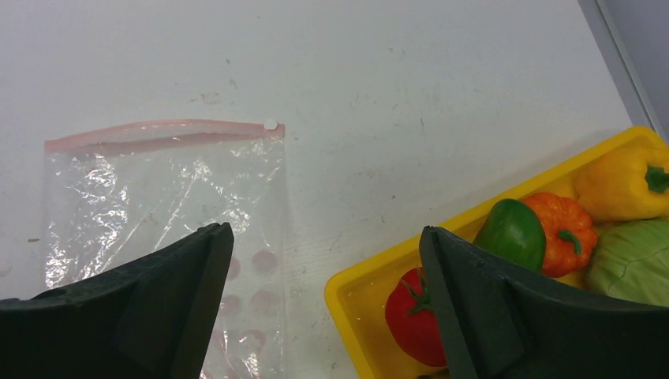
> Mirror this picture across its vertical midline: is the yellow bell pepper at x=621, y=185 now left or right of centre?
Left
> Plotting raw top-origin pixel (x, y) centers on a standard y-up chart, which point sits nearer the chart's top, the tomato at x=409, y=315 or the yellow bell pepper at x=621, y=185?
The tomato
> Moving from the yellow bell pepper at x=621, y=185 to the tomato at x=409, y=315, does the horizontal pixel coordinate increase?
No
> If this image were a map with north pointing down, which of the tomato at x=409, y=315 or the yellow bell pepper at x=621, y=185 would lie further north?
The tomato
